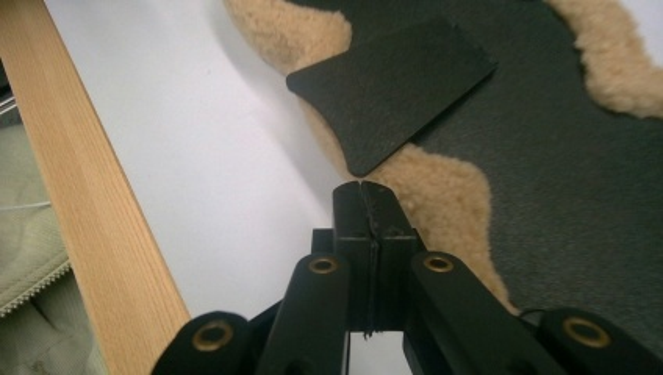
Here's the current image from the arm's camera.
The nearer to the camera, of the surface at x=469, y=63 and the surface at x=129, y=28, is the surface at x=469, y=63.
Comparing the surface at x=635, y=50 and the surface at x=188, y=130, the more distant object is the surface at x=188, y=130.
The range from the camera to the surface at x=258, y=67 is 17.6 cm.
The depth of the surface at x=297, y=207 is 14.9 cm.
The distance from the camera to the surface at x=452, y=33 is 13.9 cm.
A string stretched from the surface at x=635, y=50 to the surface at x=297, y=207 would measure 14.0 cm.
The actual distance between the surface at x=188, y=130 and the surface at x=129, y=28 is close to 8.2 cm.
